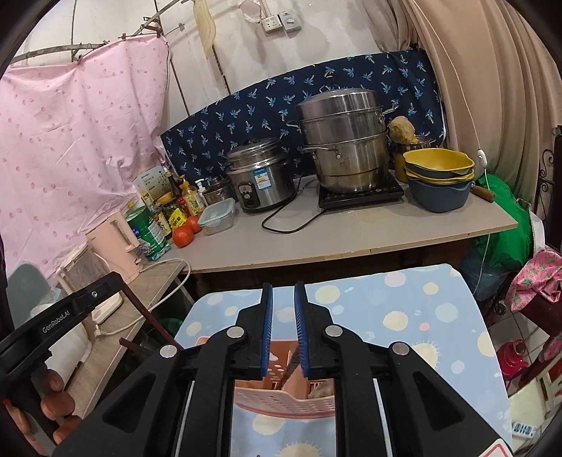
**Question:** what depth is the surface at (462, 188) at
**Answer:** 0.429 metres

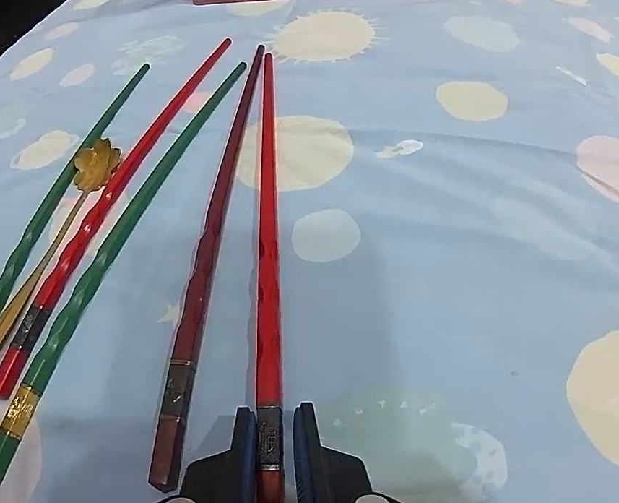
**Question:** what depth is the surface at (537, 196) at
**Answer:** 0.163 metres

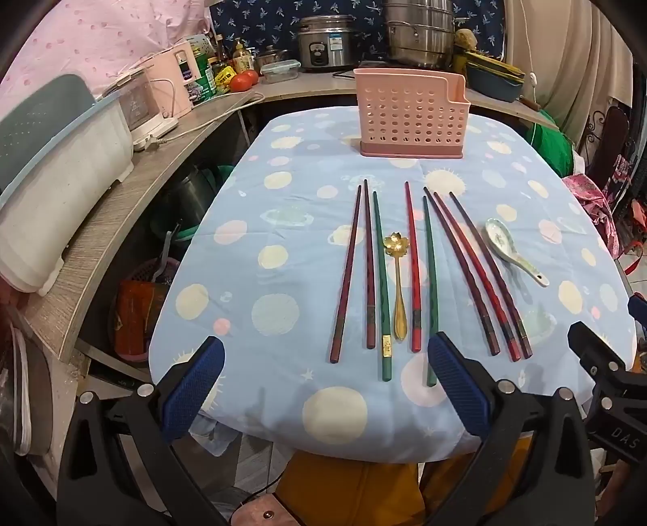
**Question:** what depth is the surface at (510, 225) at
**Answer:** 0.263 metres

